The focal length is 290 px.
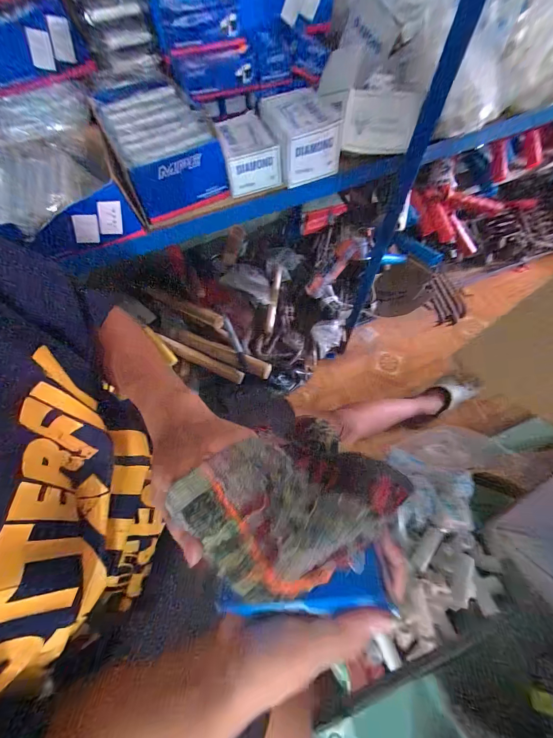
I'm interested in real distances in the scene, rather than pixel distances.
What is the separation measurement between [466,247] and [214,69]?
888 mm

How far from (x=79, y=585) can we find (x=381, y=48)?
2.951 ft

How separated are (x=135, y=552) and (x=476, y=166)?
1056mm

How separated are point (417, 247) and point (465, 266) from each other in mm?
401

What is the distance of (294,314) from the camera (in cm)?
93.9

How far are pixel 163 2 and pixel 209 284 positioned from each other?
53.2cm

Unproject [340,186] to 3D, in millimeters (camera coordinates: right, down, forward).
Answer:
(115, -330, 517)

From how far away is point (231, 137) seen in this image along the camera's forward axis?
453mm

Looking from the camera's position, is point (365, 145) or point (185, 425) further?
point (365, 145)

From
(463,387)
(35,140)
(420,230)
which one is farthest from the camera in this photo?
(463,387)

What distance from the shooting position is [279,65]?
0.47 meters

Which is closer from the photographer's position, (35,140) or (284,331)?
(35,140)

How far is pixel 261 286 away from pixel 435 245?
0.55m

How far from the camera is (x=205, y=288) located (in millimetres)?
882

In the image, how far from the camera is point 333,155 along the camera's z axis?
0.47m

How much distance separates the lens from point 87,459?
28.9cm

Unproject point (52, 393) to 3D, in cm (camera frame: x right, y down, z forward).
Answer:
(-18.8, 2.0, 24.1)

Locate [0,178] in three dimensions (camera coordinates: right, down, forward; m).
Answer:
(-0.389, -0.269, 0.403)

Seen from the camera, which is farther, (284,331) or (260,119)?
(284,331)

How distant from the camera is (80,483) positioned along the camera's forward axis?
0.28m

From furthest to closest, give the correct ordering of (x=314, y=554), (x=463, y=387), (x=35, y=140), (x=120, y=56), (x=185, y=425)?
(x=463, y=387) > (x=120, y=56) > (x=35, y=140) > (x=185, y=425) > (x=314, y=554)

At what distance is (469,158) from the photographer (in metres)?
0.70

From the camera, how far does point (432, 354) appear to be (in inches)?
43.59
